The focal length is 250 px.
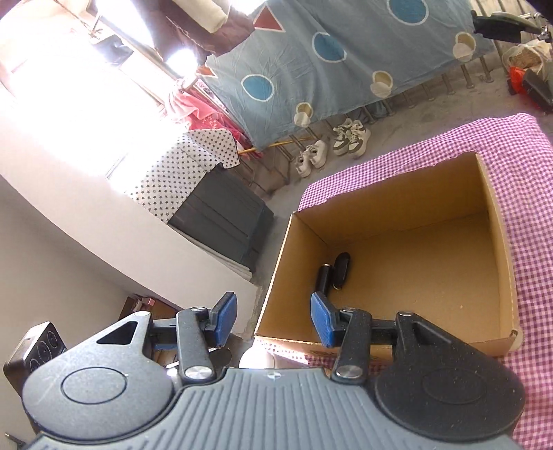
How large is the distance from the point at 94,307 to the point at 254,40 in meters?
1.746

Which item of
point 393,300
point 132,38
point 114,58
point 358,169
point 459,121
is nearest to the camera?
point 393,300

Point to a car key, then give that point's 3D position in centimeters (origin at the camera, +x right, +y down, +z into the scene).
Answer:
[340, 270], at (10.5, 5.2, 40.4)

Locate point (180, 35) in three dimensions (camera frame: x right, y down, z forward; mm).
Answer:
(-383, -823, 766)

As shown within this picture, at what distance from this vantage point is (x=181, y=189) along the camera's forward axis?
112.3 cm

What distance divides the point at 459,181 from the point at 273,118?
1500 millimetres

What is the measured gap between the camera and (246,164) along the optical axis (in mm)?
1951

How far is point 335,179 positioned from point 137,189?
849mm

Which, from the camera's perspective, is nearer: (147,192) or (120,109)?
(147,192)

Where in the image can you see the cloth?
(525,193)

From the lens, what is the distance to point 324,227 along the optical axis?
0.420 meters

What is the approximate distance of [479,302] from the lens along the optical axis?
0.748ft

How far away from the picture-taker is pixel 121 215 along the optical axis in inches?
34.18

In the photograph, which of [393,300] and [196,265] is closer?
[393,300]

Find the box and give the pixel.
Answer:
(500, 249)

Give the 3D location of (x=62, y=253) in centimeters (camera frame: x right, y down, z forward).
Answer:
(-117.2, 8.7, 107.7)

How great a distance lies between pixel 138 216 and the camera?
3.002ft

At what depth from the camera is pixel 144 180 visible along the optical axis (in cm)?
102.2

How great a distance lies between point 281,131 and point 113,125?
1.238 m

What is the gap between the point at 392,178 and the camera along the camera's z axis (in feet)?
0.981
